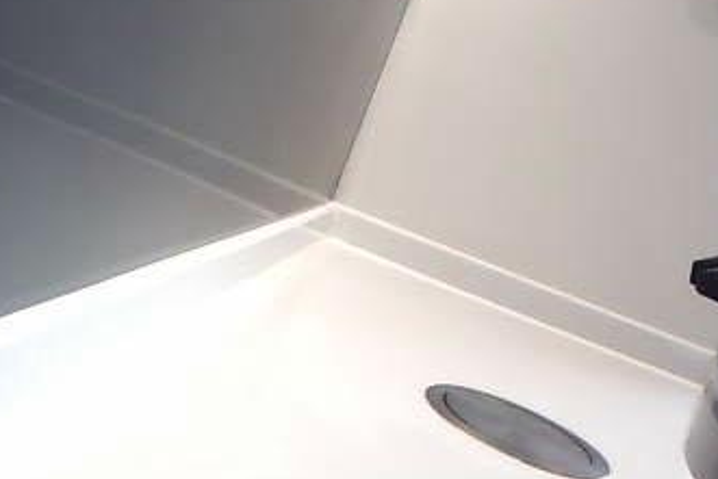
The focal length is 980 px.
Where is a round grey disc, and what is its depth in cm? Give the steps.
Position in the image: (519, 432)
Endpoints: (430, 388), (604, 475)
Span in the image = √((604 − 430)² + (475 − 388)²) = 195 px
Actual span ≈ 16.2 cm
Depth = focal length × actual span / span in the image = 980 × 16.2 / 195 = 81.4 cm
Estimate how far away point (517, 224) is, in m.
1.323
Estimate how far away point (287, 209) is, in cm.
112.4
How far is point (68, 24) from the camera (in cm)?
50.6
